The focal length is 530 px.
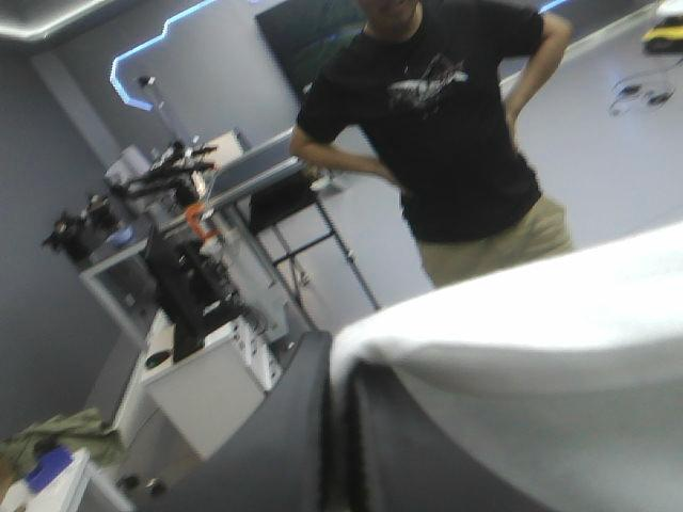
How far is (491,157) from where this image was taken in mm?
1240

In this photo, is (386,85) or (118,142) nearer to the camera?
(386,85)

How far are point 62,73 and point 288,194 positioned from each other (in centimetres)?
322.5

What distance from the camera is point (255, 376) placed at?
225.2cm

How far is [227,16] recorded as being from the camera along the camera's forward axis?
484.0 centimetres

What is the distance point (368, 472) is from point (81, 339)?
4071 mm

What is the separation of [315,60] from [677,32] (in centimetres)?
288.9

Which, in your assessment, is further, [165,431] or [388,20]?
[165,431]

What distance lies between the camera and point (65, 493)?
1.704m

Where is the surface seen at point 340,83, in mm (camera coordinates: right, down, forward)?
(9, -328, 1181)

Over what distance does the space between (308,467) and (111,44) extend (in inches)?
217.20

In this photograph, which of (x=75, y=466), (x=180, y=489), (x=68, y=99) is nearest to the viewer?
(x=180, y=489)

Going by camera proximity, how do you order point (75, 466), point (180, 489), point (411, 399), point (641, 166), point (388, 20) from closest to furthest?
1. point (180, 489)
2. point (411, 399)
3. point (388, 20)
4. point (75, 466)
5. point (641, 166)

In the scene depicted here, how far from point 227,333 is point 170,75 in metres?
3.526

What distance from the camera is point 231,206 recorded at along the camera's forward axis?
2.650 metres

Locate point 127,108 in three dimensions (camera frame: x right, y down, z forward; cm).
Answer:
(-200.0, -116.5, 507.6)

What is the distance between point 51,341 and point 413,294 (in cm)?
228.3

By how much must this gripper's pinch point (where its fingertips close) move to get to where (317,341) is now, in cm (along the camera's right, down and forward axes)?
(-0.6, -0.9, -1.2)

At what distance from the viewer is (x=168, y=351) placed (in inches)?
91.00

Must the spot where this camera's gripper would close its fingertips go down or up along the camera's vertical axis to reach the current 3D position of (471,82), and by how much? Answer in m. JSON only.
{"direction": "up", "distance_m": 0.349}

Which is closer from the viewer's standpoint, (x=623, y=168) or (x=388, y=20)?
(x=388, y=20)

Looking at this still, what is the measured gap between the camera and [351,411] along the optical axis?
96mm

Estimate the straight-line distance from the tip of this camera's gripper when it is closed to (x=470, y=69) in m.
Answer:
1.112

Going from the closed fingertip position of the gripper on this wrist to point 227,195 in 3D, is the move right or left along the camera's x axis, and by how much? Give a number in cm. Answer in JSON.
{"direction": "left", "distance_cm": 53.7}

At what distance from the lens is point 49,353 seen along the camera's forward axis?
3.283m

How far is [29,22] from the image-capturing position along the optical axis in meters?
4.612

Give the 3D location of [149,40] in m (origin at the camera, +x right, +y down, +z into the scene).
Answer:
(-1.720, -1.751, 4.895)
